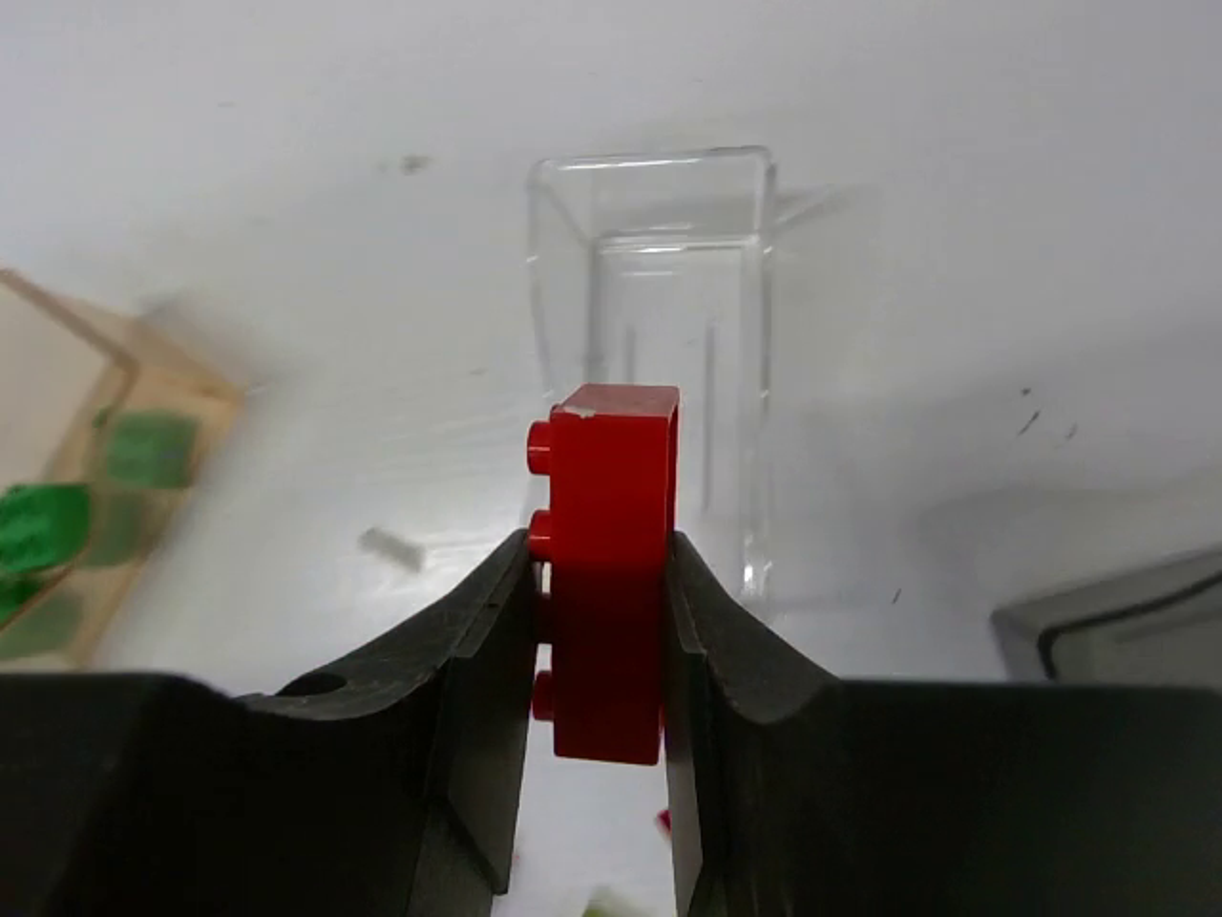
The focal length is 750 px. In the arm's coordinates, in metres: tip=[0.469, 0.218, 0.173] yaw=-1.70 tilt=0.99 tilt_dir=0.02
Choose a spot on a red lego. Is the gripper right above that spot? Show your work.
Red lego: at (611, 554)
Where the gripper would land: (598, 549)
Offset right in the picture ~ 0.008 m
Offset up in the picture ~ 0.000 m
Picture right, in the arm's axes = (cos(yaw), sin(yaw)) = (cos(-1.70), sin(-1.70)) = (-0.129, -0.992)
Picture up, in the arm's axes = (-sin(yaw), cos(yaw)) = (0.992, -0.129)
Move = offset right * picture right + offset up * picture up = 0.008 * (-0.129, -0.992) + 0.000 * (0.992, -0.129) = (-0.001, -0.008) m
Target = tip + move = (0.469, 0.218) + (-0.001, -0.008) = (0.468, 0.210) m
Distance to move = sqrt((-0.001)**2 + (-0.008)**2) = 0.008 m
Lined up (within 0.02 m)? 0.008 < 0.02, so yes
